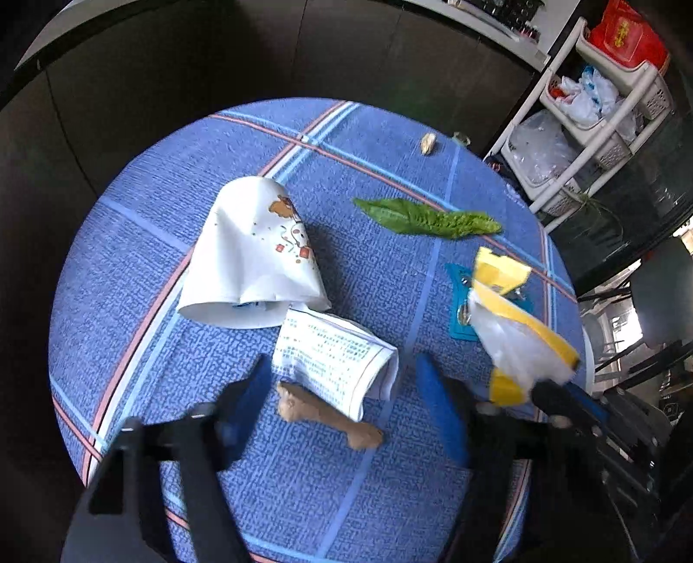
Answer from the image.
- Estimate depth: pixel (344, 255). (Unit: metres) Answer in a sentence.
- By my estimate, pixel (344, 255) is 0.184 metres from the camera.
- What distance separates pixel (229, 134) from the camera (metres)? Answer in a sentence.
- The camera sees pixel (229, 134) at a depth of 0.208 metres.
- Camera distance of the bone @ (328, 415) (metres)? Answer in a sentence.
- The image puts the bone @ (328, 415) at a depth of 0.132 metres.
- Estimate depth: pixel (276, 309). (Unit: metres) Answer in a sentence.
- The camera sees pixel (276, 309) at a depth of 0.155 metres.
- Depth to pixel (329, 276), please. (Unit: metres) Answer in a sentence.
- The estimated depth of pixel (329, 276) from the camera is 0.174 metres.
